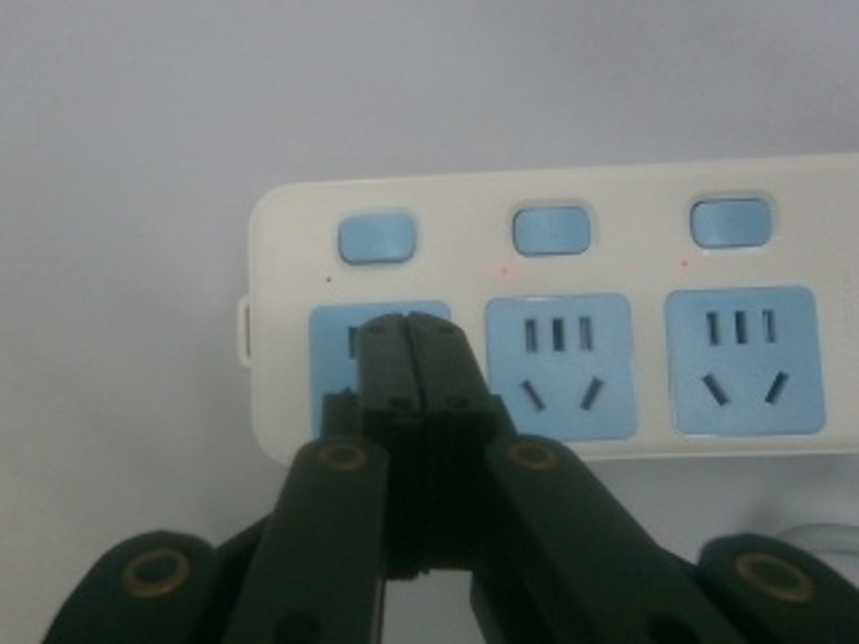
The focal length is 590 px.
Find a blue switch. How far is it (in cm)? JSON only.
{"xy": [377, 234], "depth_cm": 14.4}
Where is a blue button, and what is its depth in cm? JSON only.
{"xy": [731, 221], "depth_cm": 13.7}
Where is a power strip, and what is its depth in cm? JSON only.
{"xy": [683, 299], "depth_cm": 13.7}
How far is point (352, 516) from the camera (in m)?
0.063
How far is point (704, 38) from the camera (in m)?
0.171
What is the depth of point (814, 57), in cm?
16.8
